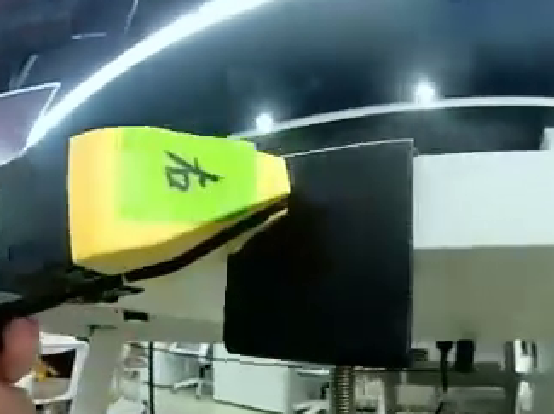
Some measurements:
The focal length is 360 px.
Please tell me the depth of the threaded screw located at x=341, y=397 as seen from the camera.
8.8 centimeters
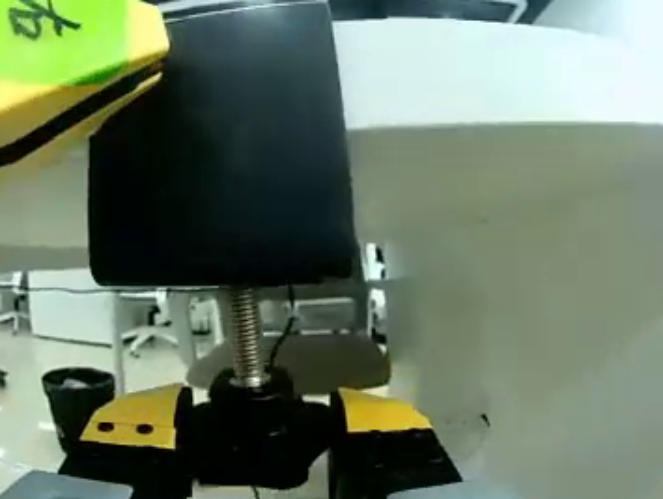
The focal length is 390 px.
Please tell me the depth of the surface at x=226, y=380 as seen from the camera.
9.2 centimeters
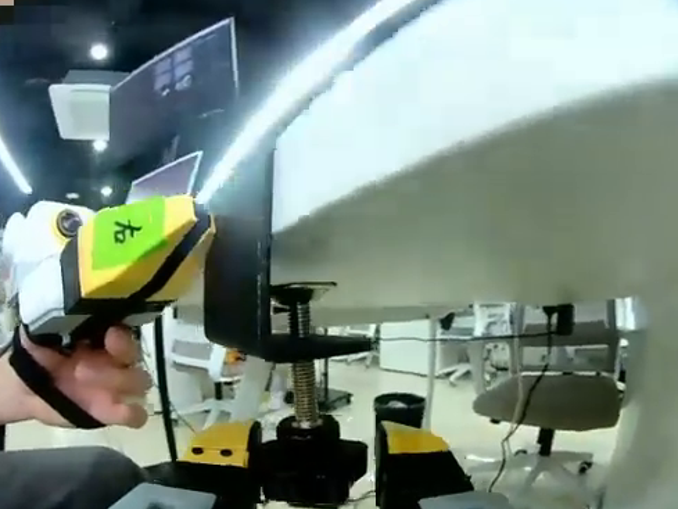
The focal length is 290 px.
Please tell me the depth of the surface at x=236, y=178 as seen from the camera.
7.8 centimeters
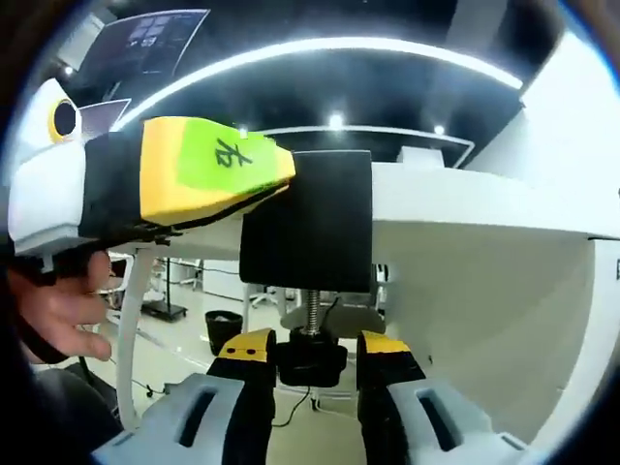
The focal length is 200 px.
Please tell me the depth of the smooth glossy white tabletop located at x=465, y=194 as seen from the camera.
6.9 centimeters
